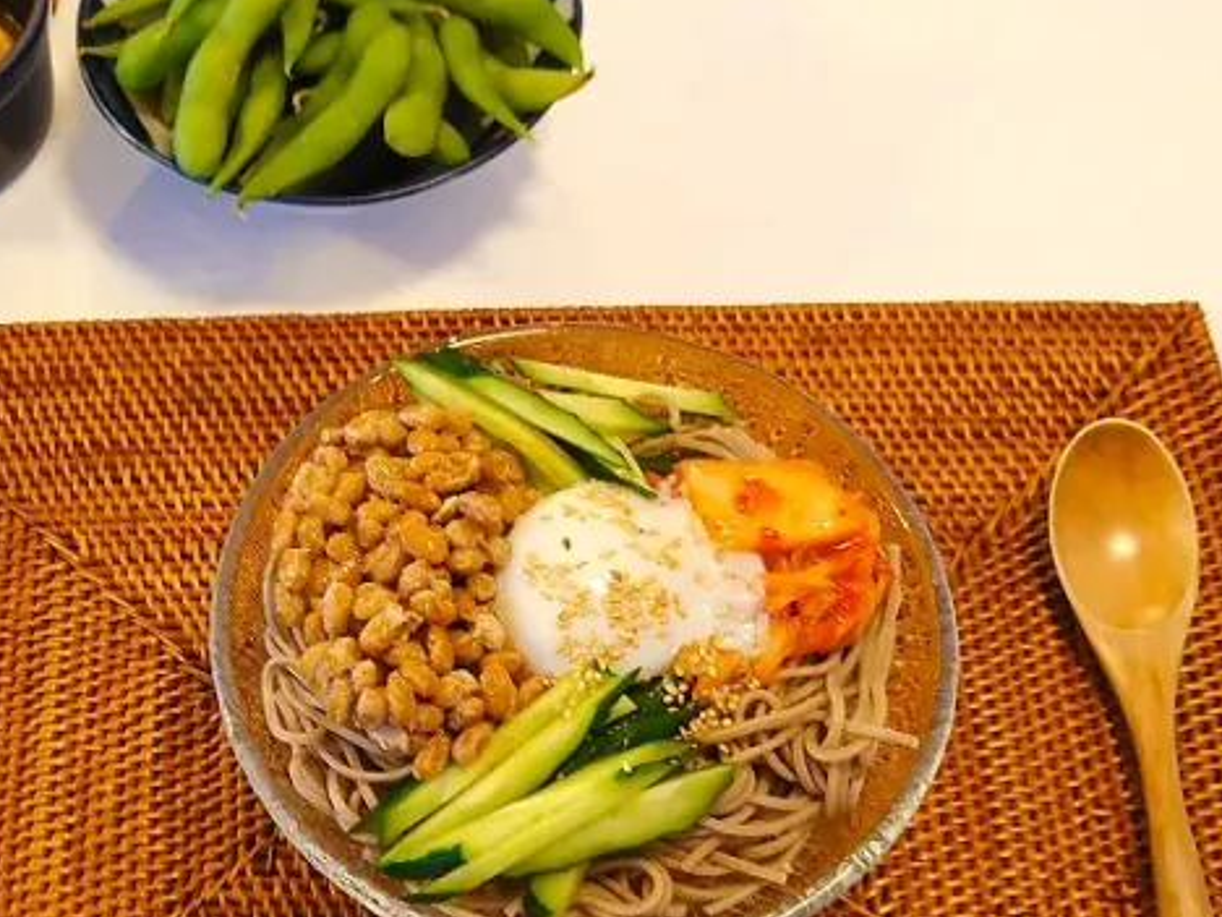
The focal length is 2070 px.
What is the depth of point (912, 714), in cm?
47.6
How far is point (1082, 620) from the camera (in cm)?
51.3
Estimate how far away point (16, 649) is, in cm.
52.8
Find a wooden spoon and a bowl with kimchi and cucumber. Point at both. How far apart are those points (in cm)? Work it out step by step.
Wooden spoon: at (1144, 670), depth ≈ 50.4 cm
Bowl with kimchi and cucumber: at (583, 649), depth ≈ 47.9 cm
Offset in the image plane ≈ 13.9 cm
Depth offset = 50.4 − 47.9 = 2.5 cm
Total distance = √(offset in the image plane² + depth offset²) = √(13.9² + 2.5²) = 14.1 cm
